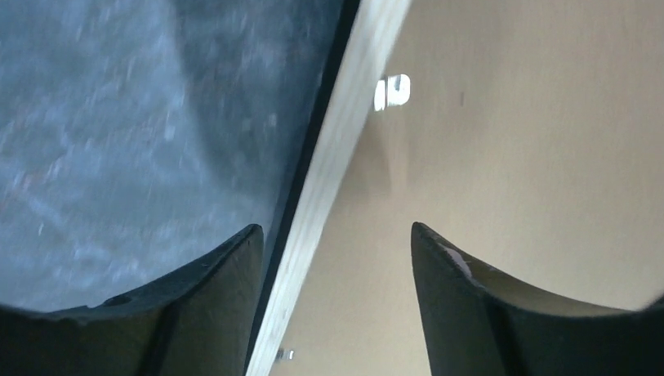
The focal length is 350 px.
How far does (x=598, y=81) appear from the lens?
0.500 ft

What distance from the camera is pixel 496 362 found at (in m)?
0.067

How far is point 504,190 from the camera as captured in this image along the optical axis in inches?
7.16

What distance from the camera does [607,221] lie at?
22.1cm

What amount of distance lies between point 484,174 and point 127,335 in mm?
162

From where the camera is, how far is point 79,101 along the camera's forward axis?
0.405 feet

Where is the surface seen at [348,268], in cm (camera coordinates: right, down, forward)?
(0.9, 4.6, 20.3)

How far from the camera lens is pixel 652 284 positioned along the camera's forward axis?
288 mm

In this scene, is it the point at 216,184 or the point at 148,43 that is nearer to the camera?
the point at 148,43

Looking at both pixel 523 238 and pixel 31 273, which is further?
pixel 523 238

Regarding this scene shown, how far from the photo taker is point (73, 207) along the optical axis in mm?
151

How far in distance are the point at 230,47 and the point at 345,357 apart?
24.3cm

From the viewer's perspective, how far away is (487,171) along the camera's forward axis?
171 mm

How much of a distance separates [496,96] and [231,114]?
108 mm

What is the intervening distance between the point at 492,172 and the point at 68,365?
0.564 feet

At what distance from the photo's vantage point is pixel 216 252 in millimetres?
109

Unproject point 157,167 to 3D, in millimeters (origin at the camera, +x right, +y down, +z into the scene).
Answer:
(-71, -8, 145)

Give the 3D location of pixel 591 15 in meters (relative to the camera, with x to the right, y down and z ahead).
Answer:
(0.101, -0.067, 0.133)

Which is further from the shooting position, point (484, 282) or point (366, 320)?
point (366, 320)

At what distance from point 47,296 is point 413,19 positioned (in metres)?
0.215

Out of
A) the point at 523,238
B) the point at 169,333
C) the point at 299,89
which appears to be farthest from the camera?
the point at 523,238

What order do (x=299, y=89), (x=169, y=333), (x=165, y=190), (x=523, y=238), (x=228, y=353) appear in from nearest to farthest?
(x=169, y=333) → (x=228, y=353) → (x=299, y=89) → (x=165, y=190) → (x=523, y=238)
